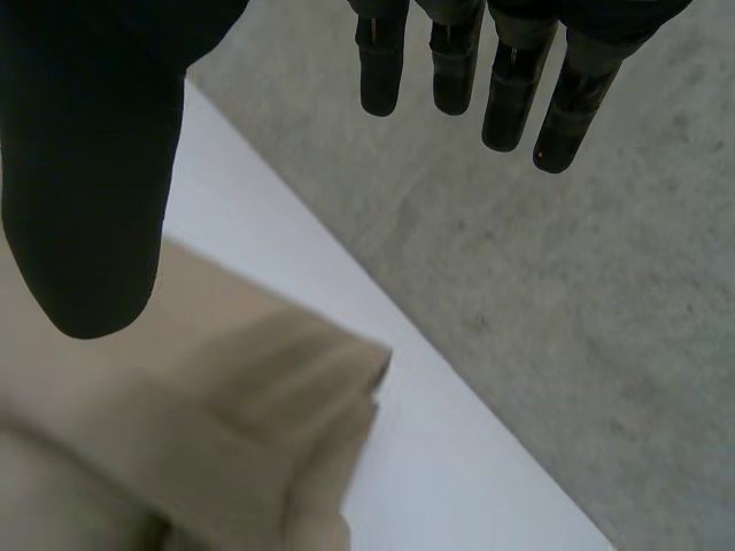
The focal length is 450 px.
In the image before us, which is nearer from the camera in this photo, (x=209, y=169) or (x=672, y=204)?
(x=672, y=204)

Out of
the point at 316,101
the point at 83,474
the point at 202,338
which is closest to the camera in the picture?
the point at 83,474

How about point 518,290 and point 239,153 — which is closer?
point 518,290

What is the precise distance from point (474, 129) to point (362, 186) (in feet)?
0.604

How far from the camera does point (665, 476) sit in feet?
1.719

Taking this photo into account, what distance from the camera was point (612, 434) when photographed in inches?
21.58

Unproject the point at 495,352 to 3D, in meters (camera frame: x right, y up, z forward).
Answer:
(0.178, -0.110, 0.610)

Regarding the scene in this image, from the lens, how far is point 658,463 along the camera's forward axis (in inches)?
20.75

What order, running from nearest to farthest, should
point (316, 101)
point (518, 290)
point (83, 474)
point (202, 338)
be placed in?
point (83, 474) < point (202, 338) < point (518, 290) < point (316, 101)

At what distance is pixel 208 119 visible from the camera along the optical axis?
758 millimetres

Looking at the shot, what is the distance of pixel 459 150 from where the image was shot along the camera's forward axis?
0.617m

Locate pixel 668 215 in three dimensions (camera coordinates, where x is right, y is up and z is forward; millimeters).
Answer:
(346, 64, 507)

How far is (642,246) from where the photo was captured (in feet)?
1.710

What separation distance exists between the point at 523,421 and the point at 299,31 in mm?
683

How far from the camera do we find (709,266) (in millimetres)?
493

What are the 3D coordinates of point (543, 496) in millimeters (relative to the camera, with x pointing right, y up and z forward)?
(219, -273, 545)

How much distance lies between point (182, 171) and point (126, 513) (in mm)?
434

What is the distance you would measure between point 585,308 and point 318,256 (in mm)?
356

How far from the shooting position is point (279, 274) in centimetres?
57.2

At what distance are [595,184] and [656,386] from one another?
24.8 cm

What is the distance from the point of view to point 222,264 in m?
0.526

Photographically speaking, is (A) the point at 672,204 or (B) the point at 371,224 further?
(B) the point at 371,224

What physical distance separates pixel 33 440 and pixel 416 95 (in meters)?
0.581
